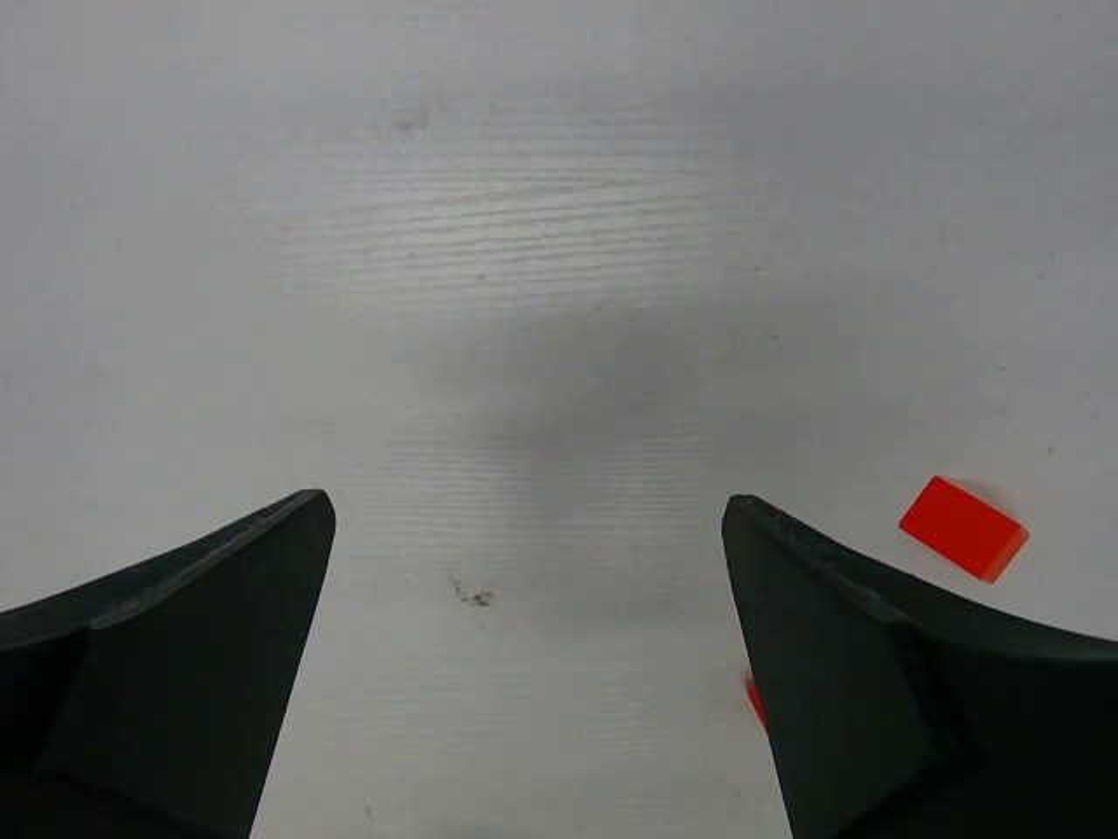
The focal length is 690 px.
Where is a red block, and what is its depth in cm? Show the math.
Position in the image: (949, 520)
Endpoints: (947, 556), (983, 501)
Span in the image = sqrt((983 - 947)^2 + (556 - 501)^2) = 66 px
Actual span: about 2.5 cm
Depth = focal length * actual span / span in the image = 690 * 2.5 / 66 = 26.1 cm
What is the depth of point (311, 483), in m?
0.27
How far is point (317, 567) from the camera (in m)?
0.14
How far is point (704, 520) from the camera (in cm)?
27.3
